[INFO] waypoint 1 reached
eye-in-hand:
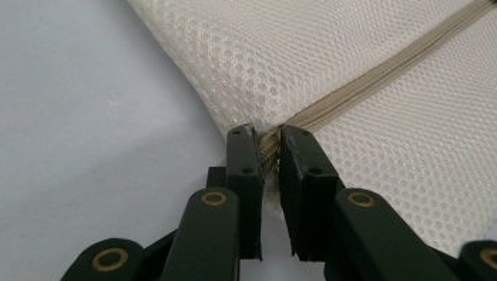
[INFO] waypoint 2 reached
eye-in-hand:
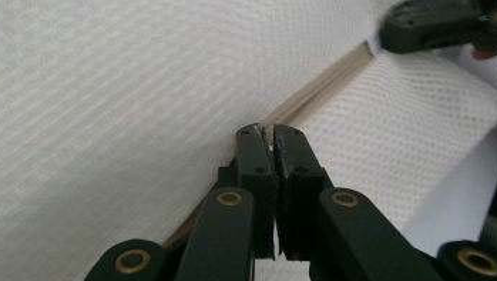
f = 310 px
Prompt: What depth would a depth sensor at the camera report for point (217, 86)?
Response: The depth at point (217, 86) is 10.4 centimeters.

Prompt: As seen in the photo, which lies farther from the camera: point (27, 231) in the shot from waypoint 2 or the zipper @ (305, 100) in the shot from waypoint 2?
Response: Between point (27, 231) in the shot from waypoint 2 and the zipper @ (305, 100) in the shot from waypoint 2, the object deeper in the scene is the zipper @ (305, 100) in the shot from waypoint 2.

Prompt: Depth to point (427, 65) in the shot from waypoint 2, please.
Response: Looking through the camera, point (427, 65) in the shot from waypoint 2 is about 17.3 centimeters away.

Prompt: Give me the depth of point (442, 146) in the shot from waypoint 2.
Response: Relative to the camera, point (442, 146) in the shot from waypoint 2 sits at a depth of 16.6 centimeters.

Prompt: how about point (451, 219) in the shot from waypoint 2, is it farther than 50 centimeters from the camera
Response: Nope.

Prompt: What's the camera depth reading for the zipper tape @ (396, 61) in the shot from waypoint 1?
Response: From the lens, the zipper tape @ (396, 61) in the shot from waypoint 1 is about 17.6 centimeters away.

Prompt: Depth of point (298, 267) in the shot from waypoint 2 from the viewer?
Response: In camera coordinates, point (298, 267) in the shot from waypoint 2 has a depth of 11.4 centimeters.

